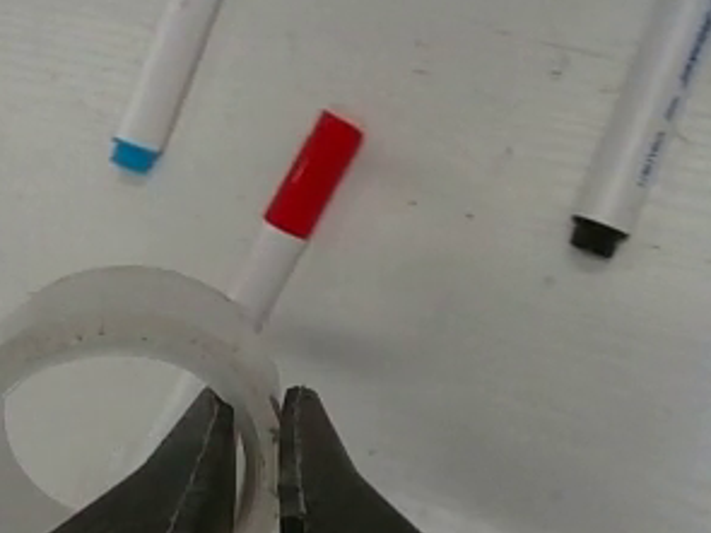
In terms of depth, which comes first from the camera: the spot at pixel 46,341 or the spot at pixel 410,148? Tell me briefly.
The spot at pixel 46,341, I think.

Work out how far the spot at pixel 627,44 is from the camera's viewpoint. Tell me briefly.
Somewhere near 217 mm.

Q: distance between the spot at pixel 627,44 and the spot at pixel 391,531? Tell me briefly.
Straight line: 159 mm.

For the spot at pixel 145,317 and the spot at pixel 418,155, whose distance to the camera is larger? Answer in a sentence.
I'd go with the spot at pixel 418,155.

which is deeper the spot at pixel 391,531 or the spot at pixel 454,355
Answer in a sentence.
It would be the spot at pixel 454,355.

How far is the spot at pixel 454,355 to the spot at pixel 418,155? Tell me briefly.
Somewhere around 49 mm.

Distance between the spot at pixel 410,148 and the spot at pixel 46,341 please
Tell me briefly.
Looks like 119 mm.

